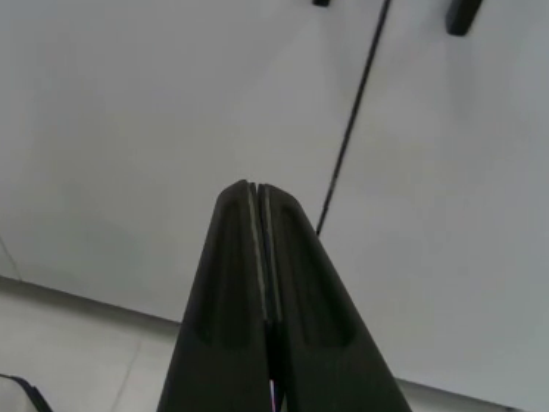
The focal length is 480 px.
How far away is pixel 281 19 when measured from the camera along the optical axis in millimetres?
336

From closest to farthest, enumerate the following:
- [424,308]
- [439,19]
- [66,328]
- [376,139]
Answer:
[439,19]
[376,139]
[424,308]
[66,328]

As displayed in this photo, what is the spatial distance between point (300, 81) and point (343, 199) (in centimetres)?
12.9

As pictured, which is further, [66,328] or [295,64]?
[66,328]

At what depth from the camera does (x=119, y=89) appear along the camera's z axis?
1.289 feet

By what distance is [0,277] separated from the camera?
2.461 feet

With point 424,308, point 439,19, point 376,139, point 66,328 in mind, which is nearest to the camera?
point 439,19

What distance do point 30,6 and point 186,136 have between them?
15.7cm

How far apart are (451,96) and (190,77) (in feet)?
0.638

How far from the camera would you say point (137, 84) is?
38.7 cm

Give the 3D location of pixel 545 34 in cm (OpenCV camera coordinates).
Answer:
(17.0, -10.8, 32.7)

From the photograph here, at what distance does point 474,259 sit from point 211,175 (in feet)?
0.880

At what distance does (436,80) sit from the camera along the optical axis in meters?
0.357

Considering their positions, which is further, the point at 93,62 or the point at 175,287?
the point at 175,287

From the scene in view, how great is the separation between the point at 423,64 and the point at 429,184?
0.383ft

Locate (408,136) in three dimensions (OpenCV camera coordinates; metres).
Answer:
(0.104, -0.055, 0.395)

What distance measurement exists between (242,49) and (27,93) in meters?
0.202

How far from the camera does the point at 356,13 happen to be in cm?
32.9

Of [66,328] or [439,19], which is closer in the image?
[439,19]

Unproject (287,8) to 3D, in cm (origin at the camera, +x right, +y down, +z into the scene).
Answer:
(0.8, -13.3, 33.0)

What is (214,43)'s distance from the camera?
35.4 cm

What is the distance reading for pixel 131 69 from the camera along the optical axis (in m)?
0.379

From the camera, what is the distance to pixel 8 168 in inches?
19.06
